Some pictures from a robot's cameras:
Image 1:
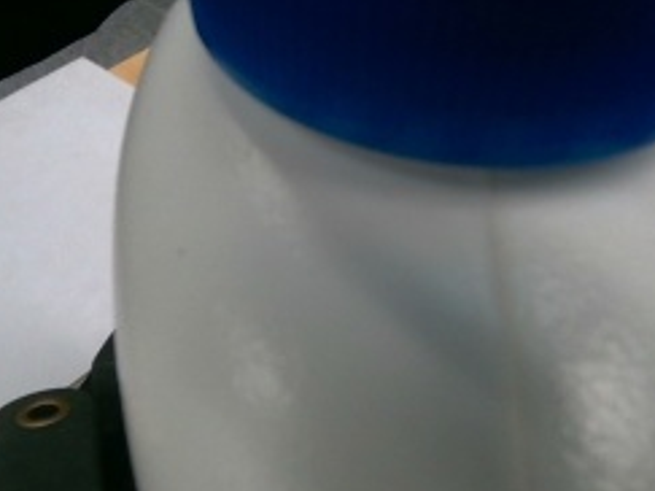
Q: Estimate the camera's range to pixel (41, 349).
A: 11.3 inches.
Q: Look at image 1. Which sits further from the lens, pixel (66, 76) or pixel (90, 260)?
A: Pixel (66, 76).
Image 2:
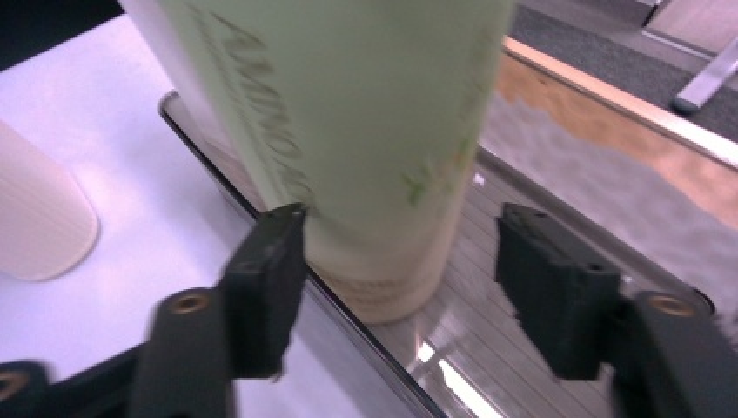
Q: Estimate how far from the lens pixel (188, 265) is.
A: 8.9 inches.
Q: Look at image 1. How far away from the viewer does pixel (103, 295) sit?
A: 12.2 inches.
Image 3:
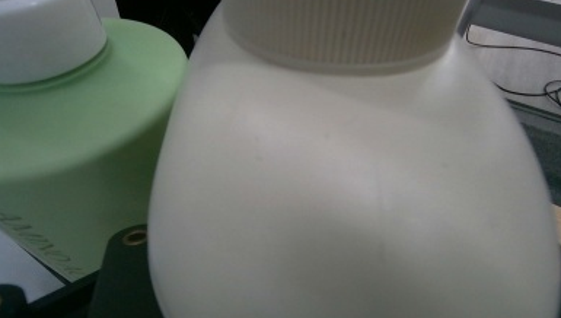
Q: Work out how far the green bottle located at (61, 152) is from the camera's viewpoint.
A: 3.0 inches.
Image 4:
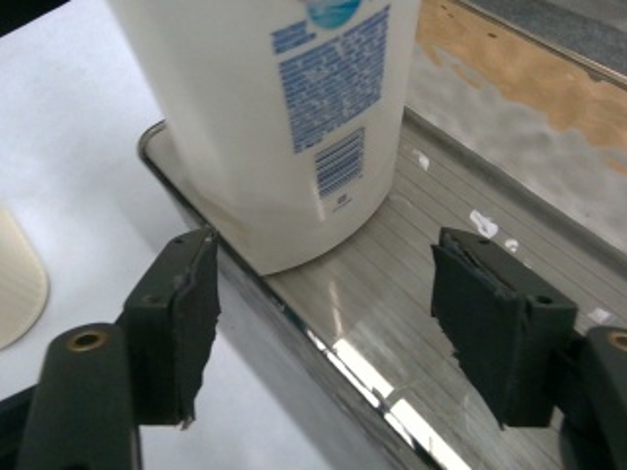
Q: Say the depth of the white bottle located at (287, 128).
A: 5.1 inches.
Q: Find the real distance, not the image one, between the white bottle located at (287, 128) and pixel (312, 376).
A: 4.3 inches.
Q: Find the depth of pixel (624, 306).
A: 7.8 inches.
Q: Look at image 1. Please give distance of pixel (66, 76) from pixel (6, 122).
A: 2.2 inches.
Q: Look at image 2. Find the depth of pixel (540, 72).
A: 7.4 inches.
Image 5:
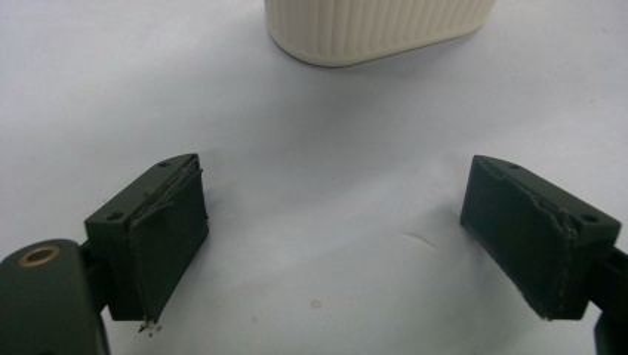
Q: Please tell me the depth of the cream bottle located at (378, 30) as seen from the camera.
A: 4.6 inches.
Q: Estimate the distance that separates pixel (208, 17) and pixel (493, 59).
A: 4.8 inches.
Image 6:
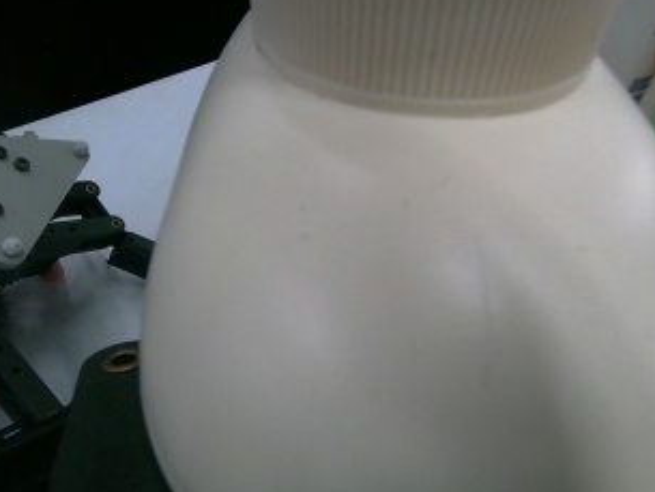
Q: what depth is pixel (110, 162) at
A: 13.5 inches.
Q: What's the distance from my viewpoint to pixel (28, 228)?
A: 6.3 inches.
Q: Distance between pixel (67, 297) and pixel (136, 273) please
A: 1.9 inches.
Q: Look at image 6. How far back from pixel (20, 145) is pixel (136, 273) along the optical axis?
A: 3.8 inches.
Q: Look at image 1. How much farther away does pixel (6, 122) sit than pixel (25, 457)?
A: 12.9 inches.
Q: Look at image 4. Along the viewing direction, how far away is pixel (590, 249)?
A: 8.3 inches.
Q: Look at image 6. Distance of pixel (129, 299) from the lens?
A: 10.7 inches.
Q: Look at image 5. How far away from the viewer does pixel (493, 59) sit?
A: 5.2 inches.
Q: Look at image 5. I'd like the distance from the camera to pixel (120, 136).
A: 4.5 inches.
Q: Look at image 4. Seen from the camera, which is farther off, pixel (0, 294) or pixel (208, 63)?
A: Pixel (0, 294).
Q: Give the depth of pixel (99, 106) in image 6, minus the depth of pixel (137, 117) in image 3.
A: 11.7 inches.
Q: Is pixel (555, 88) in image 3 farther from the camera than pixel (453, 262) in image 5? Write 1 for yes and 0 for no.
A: 1
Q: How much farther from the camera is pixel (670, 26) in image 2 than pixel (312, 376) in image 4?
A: 43.0 inches.
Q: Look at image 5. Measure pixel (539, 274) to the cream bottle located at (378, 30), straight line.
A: 3.6 inches.
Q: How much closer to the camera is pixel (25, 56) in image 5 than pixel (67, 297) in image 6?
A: 5.7 inches.
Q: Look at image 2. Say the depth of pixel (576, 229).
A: 8.7 inches.
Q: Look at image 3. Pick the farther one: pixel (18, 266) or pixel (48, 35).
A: Pixel (18, 266).
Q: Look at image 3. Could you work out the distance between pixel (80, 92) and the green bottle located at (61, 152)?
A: 0.7 inches.
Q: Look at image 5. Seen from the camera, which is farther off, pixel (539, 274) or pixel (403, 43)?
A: Pixel (403, 43).
